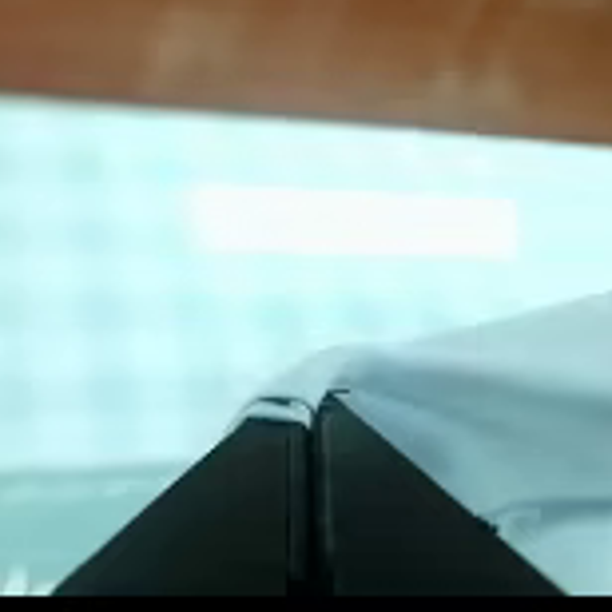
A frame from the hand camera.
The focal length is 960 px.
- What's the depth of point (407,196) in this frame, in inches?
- It's roughly 37.9 in from the lens.
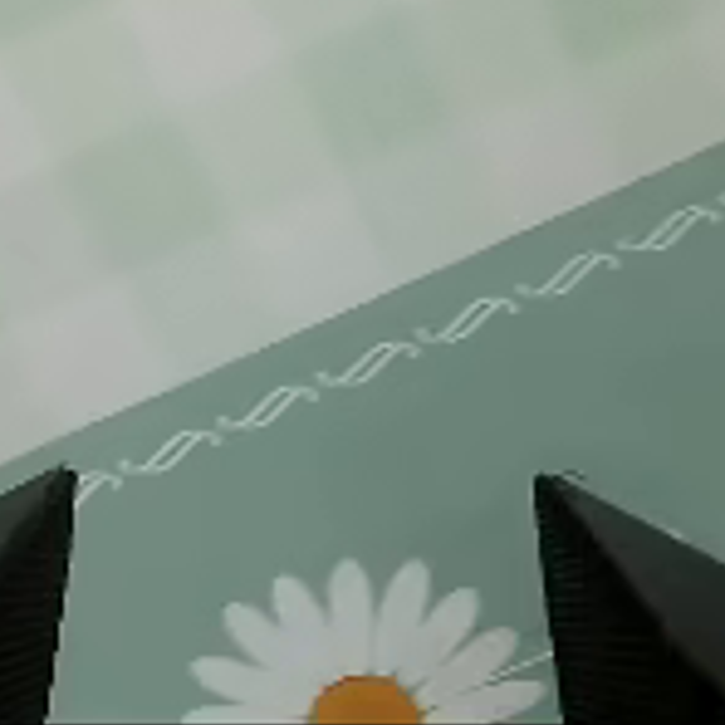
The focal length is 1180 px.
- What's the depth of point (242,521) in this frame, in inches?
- It's roughly 15.0 in from the lens.
